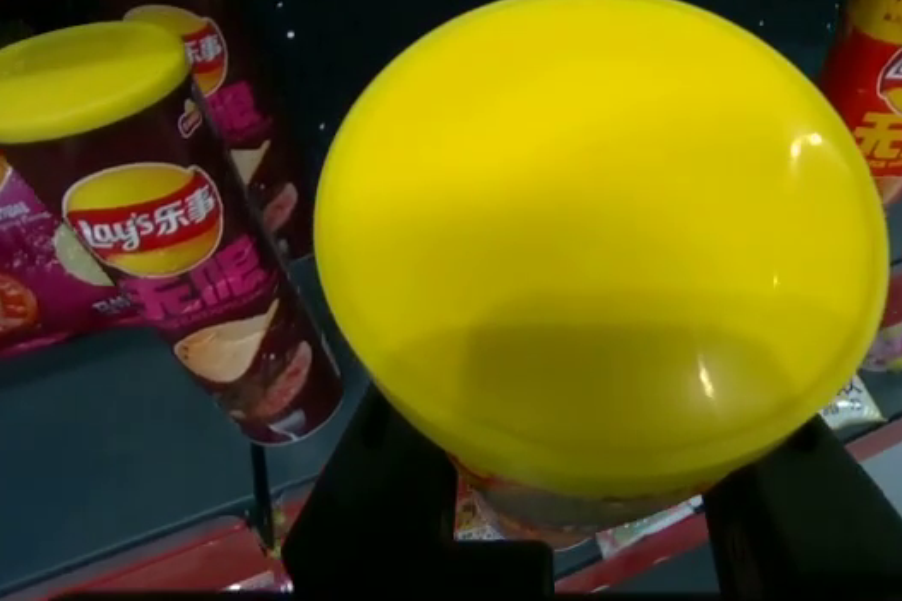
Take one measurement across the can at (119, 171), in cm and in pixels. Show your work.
True size ≈ 19.1 cm
Edges: (52, 32), (243, 430)
Size in the image = √((243 − 52)² + (430 − 32)²) = 441 px
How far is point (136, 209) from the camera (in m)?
0.188
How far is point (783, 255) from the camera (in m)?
0.066
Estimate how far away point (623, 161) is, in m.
0.070
